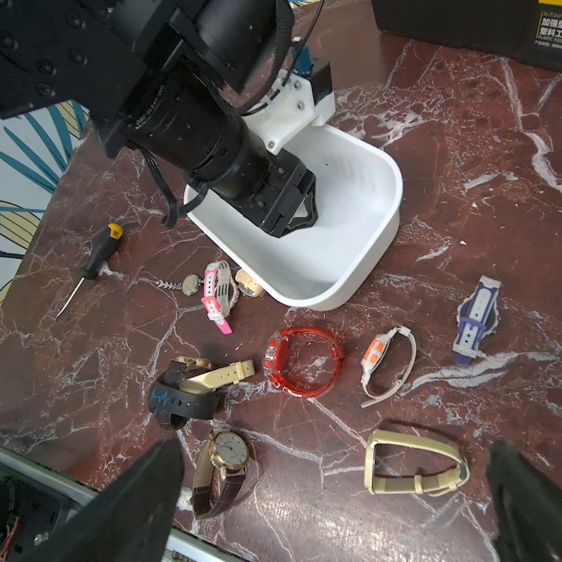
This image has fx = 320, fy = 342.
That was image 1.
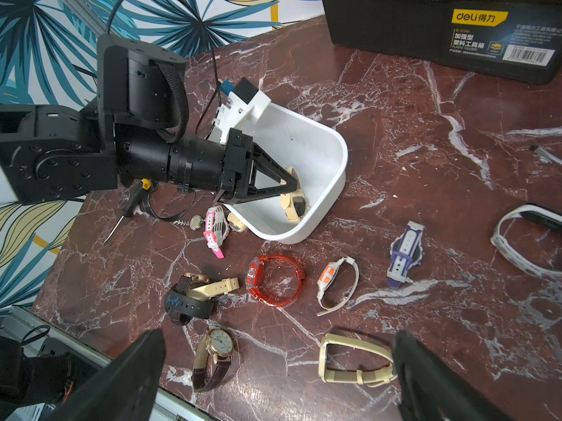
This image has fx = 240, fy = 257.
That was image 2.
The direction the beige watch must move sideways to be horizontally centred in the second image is left.
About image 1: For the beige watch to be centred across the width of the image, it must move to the left.
